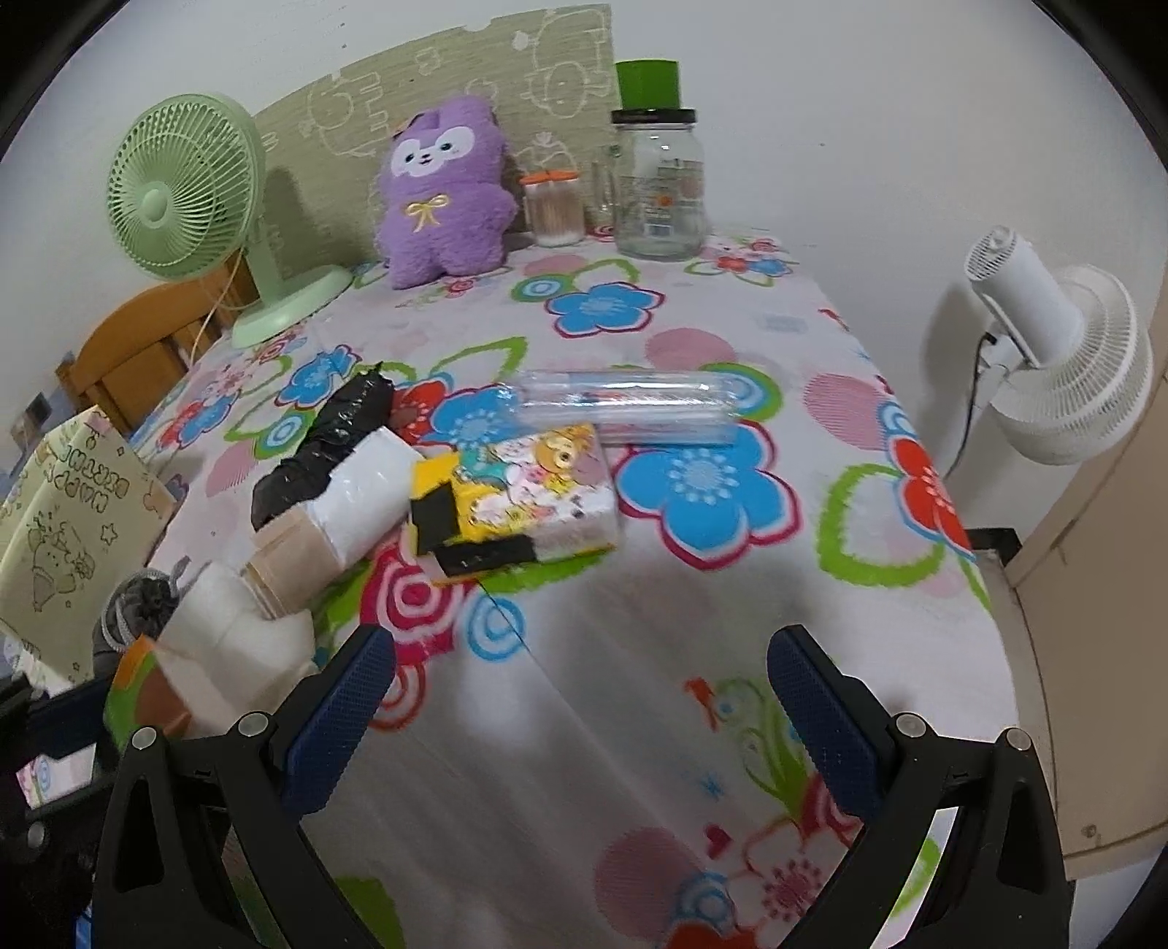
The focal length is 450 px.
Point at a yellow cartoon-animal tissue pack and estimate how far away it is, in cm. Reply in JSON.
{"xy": [533, 498], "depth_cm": 15.5}
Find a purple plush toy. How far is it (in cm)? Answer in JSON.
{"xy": [447, 206], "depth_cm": 33.3}
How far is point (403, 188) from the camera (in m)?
0.33
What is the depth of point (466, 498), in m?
0.16
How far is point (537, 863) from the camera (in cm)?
9.7
